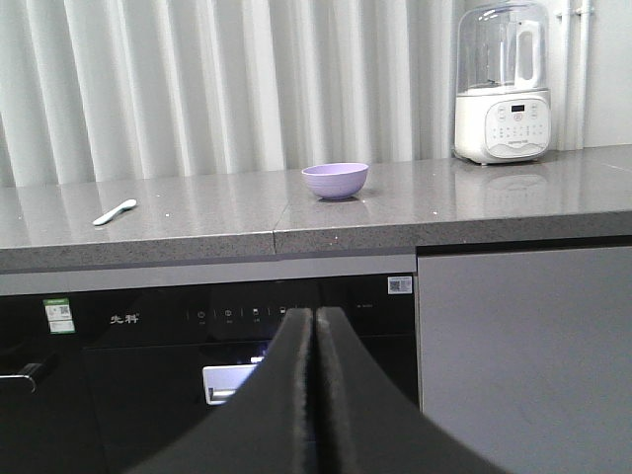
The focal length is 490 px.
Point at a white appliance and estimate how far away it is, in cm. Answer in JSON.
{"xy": [504, 96], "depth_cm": 111.4}
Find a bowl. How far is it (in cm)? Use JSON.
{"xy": [334, 180], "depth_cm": 91.0}
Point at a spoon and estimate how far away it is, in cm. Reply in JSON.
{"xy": [130, 202], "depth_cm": 103.3}
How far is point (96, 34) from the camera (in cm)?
136.9
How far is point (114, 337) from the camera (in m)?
0.856
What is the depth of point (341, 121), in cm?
138.4
